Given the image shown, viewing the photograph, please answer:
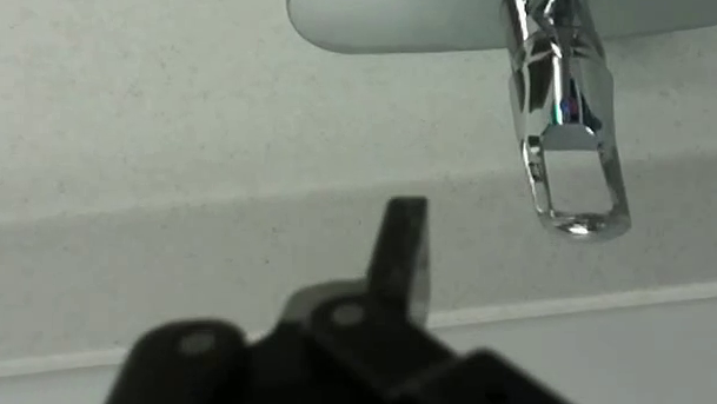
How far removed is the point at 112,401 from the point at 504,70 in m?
0.39

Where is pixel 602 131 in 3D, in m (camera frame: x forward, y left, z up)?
(0.346, -0.100, 0.029)

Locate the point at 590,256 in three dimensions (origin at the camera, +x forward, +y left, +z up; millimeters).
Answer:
(485, -132, -31)

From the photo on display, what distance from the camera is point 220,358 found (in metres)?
0.11

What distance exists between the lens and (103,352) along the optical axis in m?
0.49

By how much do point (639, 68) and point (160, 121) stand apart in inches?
10.68

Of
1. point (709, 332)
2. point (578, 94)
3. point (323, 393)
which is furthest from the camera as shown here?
point (709, 332)

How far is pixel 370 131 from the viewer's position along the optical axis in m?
0.51

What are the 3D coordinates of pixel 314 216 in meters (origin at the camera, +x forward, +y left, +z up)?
(0.532, 0.025, -0.008)

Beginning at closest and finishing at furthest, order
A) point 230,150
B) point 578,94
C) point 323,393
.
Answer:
point 323,393 → point 578,94 → point 230,150

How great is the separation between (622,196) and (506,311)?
175 mm

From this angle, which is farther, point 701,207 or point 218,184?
point 218,184

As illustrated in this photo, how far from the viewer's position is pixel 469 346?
1.546 ft

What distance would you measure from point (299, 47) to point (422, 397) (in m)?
0.38

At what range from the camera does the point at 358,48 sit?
1.473ft

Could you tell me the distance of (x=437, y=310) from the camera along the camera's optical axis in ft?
1.56

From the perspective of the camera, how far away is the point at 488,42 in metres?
0.44

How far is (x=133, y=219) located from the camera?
1.801ft

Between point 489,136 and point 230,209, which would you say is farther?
point 230,209

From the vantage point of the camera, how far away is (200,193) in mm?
546

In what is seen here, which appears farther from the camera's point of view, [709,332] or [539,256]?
[539,256]

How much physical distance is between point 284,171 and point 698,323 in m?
0.26
